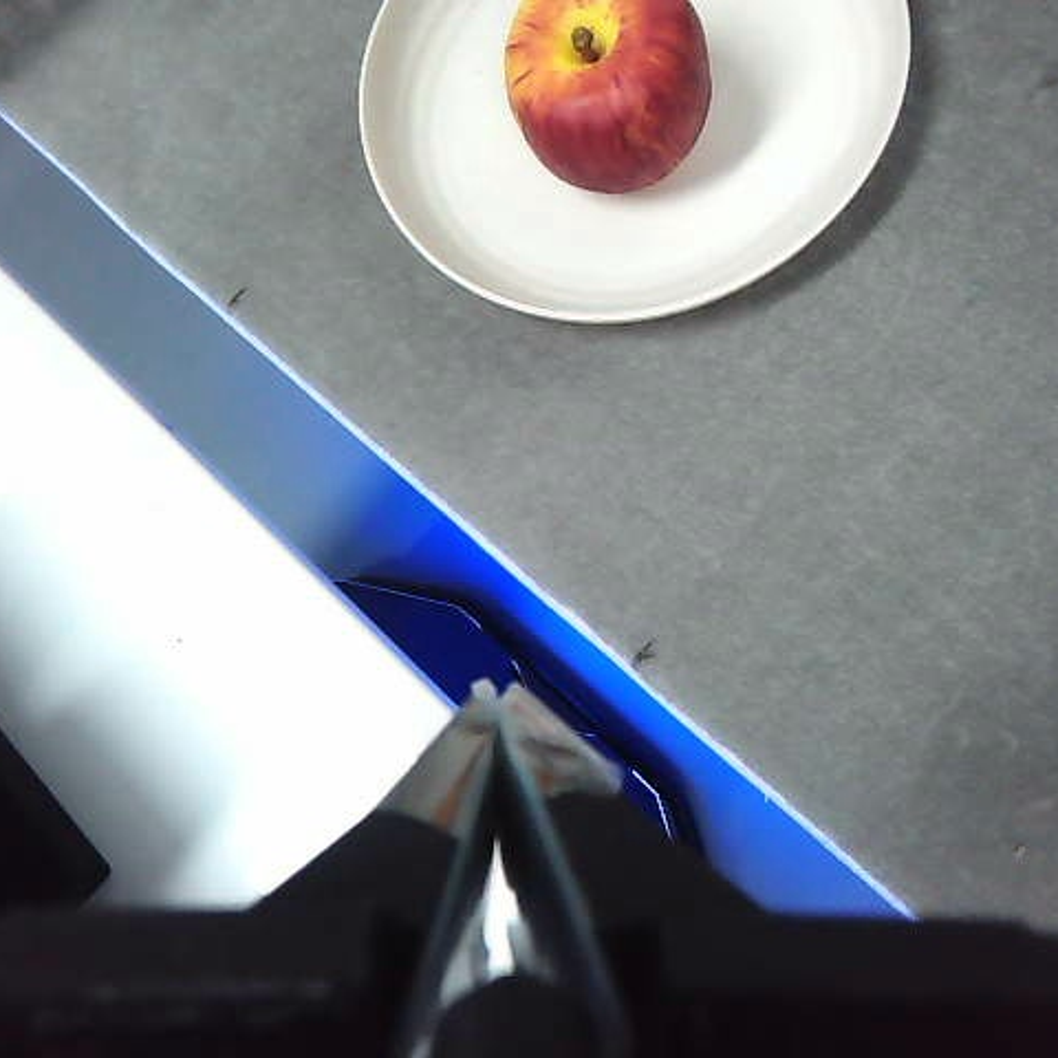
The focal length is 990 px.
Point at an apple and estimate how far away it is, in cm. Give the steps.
Location: (607, 87)
Edges: (508, 96), (710, 96)
Size in the image = 710 - 508 = 202 px
True size ≈ 6.8 cm
Depth = focal length × true size / size in the image = 990 × 6.8 / 202 = 33.3 cm
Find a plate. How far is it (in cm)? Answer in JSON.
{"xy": [770, 199], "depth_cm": 36.1}
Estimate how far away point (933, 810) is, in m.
0.312
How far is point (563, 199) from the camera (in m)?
0.382
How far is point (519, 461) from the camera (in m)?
0.367
